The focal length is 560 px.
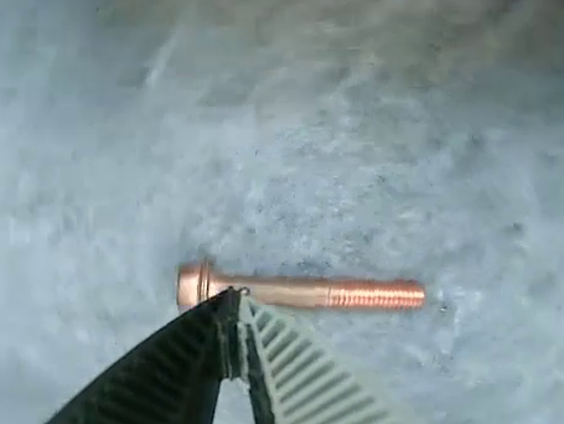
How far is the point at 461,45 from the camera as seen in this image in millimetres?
145

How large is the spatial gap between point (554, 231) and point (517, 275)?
1.7 cm

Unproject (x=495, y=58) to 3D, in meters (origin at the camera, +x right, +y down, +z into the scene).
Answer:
(0.054, -0.039, 0.147)

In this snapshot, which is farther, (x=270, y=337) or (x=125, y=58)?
(x=125, y=58)

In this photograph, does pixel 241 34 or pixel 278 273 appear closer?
pixel 241 34

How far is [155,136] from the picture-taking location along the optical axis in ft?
0.505

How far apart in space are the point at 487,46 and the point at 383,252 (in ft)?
0.204

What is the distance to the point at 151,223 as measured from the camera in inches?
6.47

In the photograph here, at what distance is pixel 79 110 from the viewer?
0.151m

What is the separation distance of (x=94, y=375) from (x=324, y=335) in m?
0.079

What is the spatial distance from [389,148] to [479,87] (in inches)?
1.06

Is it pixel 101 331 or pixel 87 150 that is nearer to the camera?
pixel 87 150

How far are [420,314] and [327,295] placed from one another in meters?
0.030

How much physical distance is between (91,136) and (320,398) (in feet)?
0.324

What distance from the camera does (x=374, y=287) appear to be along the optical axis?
0.563ft

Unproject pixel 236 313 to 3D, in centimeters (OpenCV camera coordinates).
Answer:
(-1.0, 2.2, 12.3)

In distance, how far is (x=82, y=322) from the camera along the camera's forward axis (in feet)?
0.586

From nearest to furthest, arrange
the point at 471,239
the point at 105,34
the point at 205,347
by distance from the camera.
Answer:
the point at 205,347 → the point at 105,34 → the point at 471,239

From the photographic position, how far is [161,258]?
169mm

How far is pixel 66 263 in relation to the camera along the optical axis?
17.0cm

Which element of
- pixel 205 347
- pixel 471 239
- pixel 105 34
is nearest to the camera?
pixel 205 347

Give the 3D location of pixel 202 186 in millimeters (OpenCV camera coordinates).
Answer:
(-23, -7, 160)

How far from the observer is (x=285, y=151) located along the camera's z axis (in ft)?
0.511
